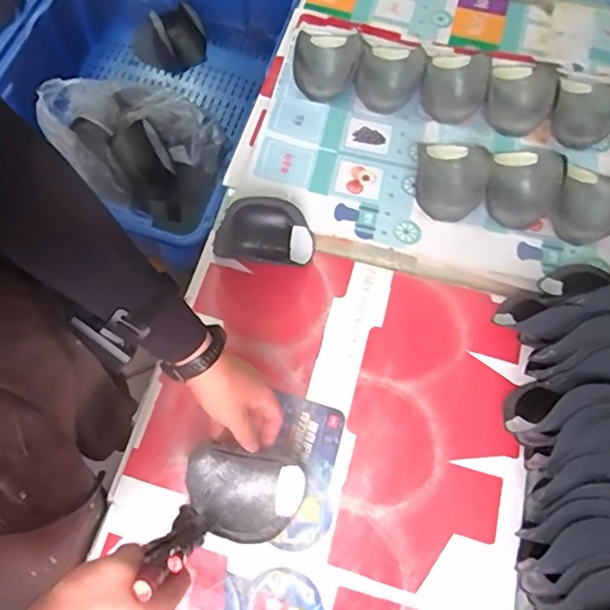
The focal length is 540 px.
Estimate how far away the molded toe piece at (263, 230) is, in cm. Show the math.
Edges: (214, 235), (314, 243)
True span ≈ 13.8 cm
Apparent span = √((314 - 214)² + (243 - 235)²) = 100 px
Distance from the camera = focal length × true span / apparent span = 540 × 13.8 / 100 = 74.5 cm
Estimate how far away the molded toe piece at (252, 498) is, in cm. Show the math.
Edges: (186, 490), (305, 490)
True span ≈ 13.5 cm
Apparent span = 305 - 186 = 119 px
Distance from the camera = focal length × true span / apparent span = 540 × 13.5 / 119 = 61.3 cm
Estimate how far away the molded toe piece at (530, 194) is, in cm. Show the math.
Edges: (525, 150), (525, 229)
True span ≈ 11.9 cm
Apparent span = 229 - 150 = 79 px
Distance from the camera = focal length × true span / apparent span = 540 × 11.9 / 79 = 81.3 cm
